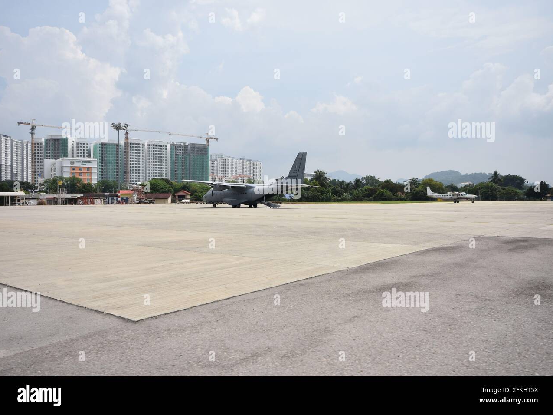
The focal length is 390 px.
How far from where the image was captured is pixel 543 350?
4078mm

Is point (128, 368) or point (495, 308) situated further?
point (495, 308)

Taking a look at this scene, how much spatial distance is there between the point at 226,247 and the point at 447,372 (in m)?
9.77

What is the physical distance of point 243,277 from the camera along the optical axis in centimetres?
807

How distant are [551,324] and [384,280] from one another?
304cm

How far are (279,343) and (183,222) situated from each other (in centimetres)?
2124

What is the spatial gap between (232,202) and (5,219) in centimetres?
2521

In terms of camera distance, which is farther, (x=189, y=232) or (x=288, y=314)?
(x=189, y=232)

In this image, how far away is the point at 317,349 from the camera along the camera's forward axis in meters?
4.14

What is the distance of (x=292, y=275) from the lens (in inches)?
321

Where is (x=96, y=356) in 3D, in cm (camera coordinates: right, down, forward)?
(-185, 153, 398)

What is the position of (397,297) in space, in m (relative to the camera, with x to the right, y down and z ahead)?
(1.97, 1.47, 6.30)

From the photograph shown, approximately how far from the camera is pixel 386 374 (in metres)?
3.56

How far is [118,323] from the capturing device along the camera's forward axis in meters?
5.13

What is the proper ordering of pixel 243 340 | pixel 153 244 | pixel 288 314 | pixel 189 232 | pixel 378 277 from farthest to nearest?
pixel 189 232
pixel 153 244
pixel 378 277
pixel 288 314
pixel 243 340

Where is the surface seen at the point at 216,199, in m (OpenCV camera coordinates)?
(-8.17, -1.08, 52.49)

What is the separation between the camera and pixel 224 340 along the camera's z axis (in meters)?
4.41

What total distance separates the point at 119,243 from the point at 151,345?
34.0 ft

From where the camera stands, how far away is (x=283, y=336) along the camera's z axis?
455 centimetres

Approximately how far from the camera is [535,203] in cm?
7304

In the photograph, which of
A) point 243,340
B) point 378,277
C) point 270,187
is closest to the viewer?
point 243,340

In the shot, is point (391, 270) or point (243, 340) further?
point (391, 270)

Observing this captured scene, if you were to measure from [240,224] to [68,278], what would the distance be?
14540 mm
